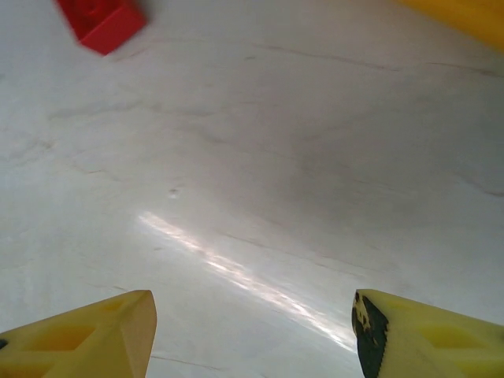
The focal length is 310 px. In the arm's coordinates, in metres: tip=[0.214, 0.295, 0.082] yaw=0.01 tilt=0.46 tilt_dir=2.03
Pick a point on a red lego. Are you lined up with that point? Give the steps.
Red lego: at (102, 24)
Going straight down, the gripper lands at: (281, 250)
Offset right in the image ≈ -0.082 m
Offset up in the image ≈ 0.114 m
Image right, in the arm's axes = (cos(yaw), sin(yaw)) = (cos(0.01), sin(0.01)) = (1.000, 0.010)
Image up, in the arm's axes = (-sin(yaw), cos(yaw)) = (-0.010, 1.000)
Move = offset right × image right + offset up × image up = -0.082 × (1.000, 0.010) + 0.114 × (-0.010, 1.000) = (-0.083, 0.113) m
Target = tip + move = (0.214, 0.295) + (-0.083, 0.113) = (0.131, 0.408) m
Distance to move = √((-0.083)² + 0.113²) = 0.140 m
Lined up (within 0.02 m)? 0.140 ≥ 0.02, so no
